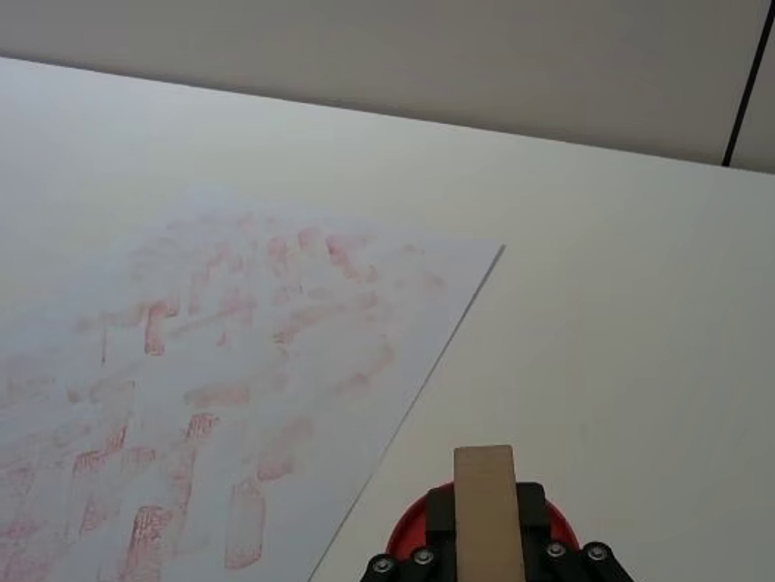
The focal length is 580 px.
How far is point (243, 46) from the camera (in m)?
0.461
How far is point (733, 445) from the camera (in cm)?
23.6
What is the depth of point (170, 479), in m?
0.222
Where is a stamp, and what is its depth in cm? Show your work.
Pixel: (488, 562)
Edges: (456, 535), (521, 533)
Apparent span = sqrt((521 - 456)^2 + (535 - 533)^2) = 65 px
Physical span ≈ 1.7 cm
Depth = focal length * physical span / apparent span = 580 * 1.7 / 65 = 15.2 cm
